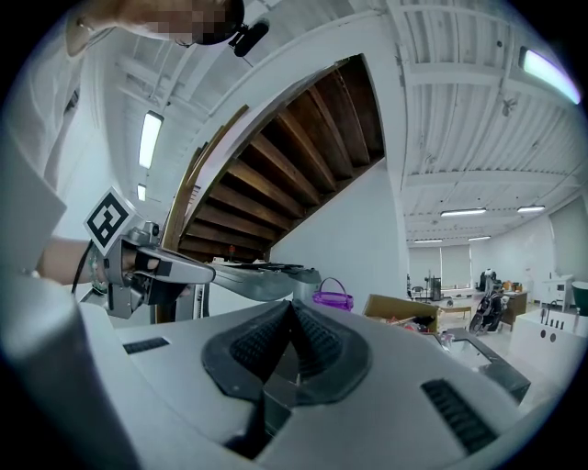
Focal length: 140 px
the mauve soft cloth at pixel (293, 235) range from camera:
not found
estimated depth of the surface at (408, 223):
11.7 feet
